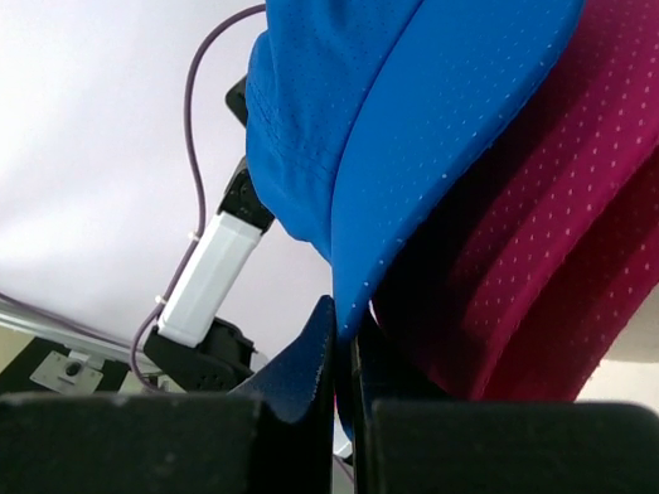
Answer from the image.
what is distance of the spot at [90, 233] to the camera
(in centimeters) about 88.4 centimeters
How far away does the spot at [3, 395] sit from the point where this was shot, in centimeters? about 89.2 centimeters
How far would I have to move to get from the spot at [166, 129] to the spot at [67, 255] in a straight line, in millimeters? about 319 millimeters
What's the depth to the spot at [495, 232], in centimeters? about 10.9 centimeters
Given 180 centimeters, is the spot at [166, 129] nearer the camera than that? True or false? true
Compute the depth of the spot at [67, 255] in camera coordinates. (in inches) about 35.7 inches
